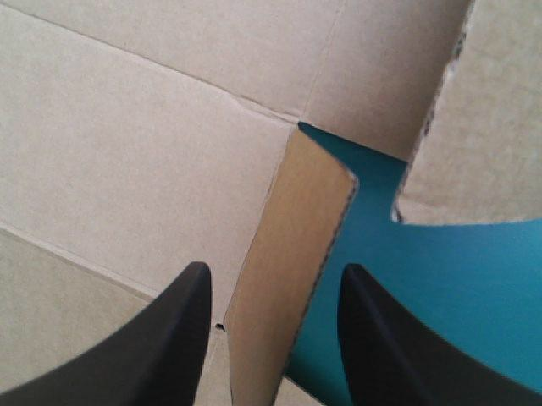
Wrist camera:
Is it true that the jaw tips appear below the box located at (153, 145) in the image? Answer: yes
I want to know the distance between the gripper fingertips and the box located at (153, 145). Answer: roughly 10.0 cm
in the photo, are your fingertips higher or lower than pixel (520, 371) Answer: higher
